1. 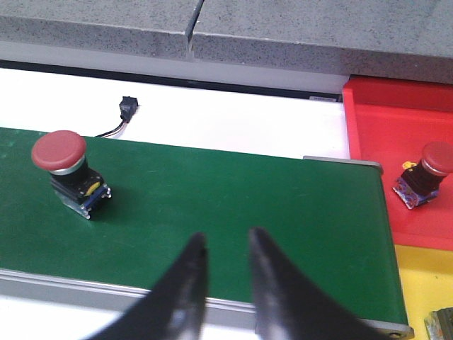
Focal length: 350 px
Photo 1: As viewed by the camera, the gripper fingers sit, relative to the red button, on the right.
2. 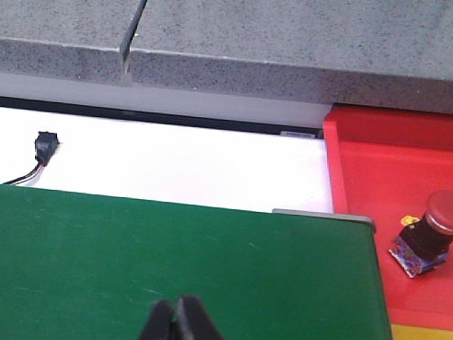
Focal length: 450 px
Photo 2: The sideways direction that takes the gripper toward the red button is right.
